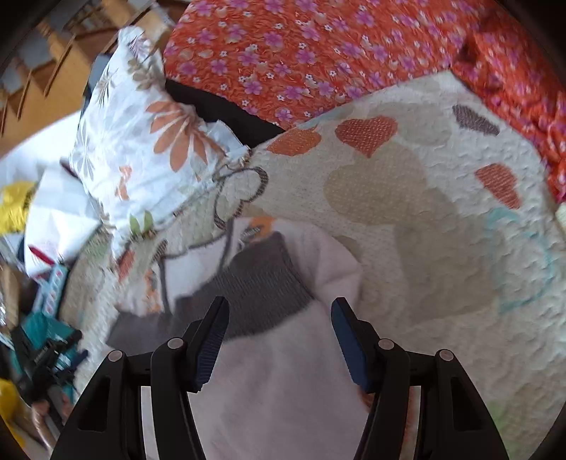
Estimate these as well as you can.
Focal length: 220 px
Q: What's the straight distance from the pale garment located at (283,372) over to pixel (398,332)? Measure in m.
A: 0.090 meters
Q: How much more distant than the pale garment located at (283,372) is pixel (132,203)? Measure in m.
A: 0.236 meters
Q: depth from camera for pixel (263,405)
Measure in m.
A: 0.119 meters
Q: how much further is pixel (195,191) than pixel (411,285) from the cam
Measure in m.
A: 0.225 meters
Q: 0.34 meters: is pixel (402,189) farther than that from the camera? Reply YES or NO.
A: NO
